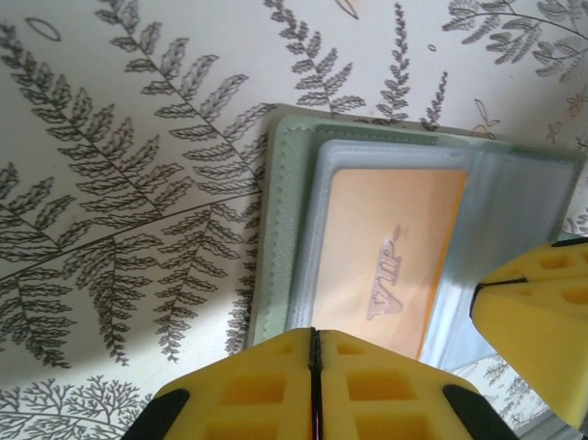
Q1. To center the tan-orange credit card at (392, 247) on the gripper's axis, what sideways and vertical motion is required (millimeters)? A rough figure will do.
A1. right 25 mm, up 7 mm

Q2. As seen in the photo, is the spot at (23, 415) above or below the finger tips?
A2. below

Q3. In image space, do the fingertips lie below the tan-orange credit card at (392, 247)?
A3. yes

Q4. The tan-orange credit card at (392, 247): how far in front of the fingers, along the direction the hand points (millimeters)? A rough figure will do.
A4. roughly 35 mm

